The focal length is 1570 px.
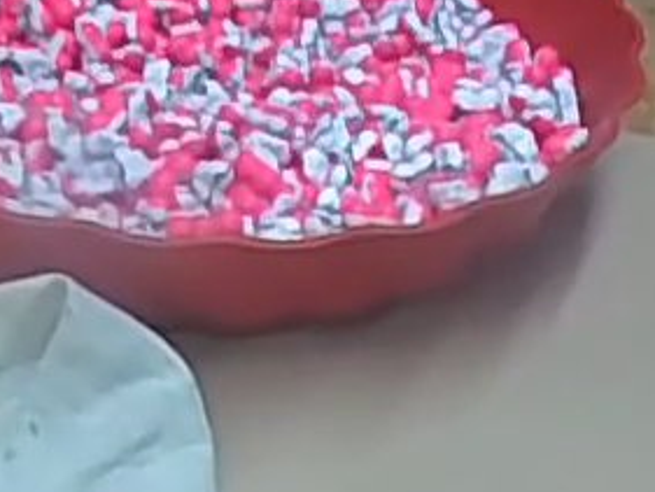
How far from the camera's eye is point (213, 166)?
41.6 centimetres

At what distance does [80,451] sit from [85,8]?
0.671 ft

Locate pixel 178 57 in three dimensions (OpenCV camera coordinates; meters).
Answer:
(-0.047, -0.060, 0.497)

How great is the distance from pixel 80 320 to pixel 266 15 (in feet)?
0.634

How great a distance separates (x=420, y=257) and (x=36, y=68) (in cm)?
16.7

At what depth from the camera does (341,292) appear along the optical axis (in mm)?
374

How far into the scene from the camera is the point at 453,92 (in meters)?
0.451

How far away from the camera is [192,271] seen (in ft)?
1.163

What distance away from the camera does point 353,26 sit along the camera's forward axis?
51.2cm

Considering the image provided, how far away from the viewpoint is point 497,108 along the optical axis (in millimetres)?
447

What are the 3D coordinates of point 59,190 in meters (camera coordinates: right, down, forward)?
(-0.072, -0.015, 0.421)

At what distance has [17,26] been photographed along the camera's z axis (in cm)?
49.2

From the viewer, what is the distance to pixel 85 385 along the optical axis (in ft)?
1.134

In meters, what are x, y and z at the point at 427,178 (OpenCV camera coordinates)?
(0.026, -0.018, 0.412)

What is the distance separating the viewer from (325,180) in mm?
412
